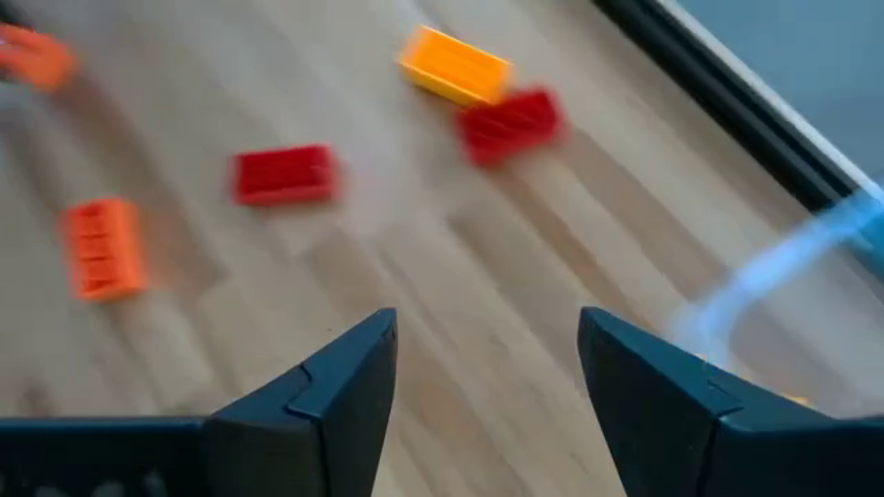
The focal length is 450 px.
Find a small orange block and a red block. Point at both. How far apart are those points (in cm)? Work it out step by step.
Small orange block: pixel (102, 239), depth ≈ 29.5 cm
Red block: pixel (514, 124), depth ≈ 28.7 cm
Offset across the image ≈ 28.2 cm
Depth offset = 29.5 - 28.7 = 0.8 cm
Straight-line distance = √(offset across the image² + depth offset²) = √(28.2² + 0.8²) = 28.2 cm
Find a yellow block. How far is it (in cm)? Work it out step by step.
Position in the image: (459, 71)
Opposite edges: (406, 48), (503, 91)
Size in pixels = √((503 - 406)² + (91 - 48)²) = 106 px
Actual size ≈ 7.2 cm
Depth = focal length × actual size / size in pixels = 450 × 7.2 / 106 = 30.6 cm
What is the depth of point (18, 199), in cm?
32.9
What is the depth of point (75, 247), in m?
0.294
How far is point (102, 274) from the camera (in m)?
0.291
